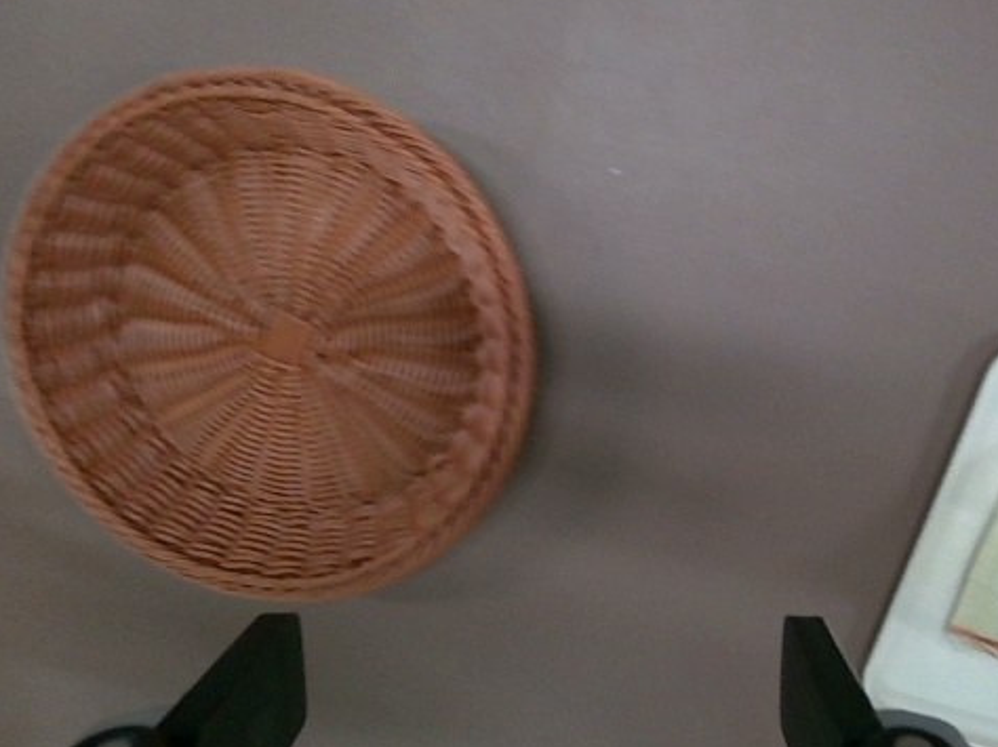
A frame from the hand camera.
Operator check: the round reddish-brown wicker basket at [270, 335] left or right of TCP?
Answer:
left
In the wrist image, what vertical offset does the round reddish-brown wicker basket have from the end effector's pointing axis?
Answer:
up: 0.017 m
How far ahead of the fingertips, along the approach axis, is the round reddish-brown wicker basket?
Answer:
0.325 m
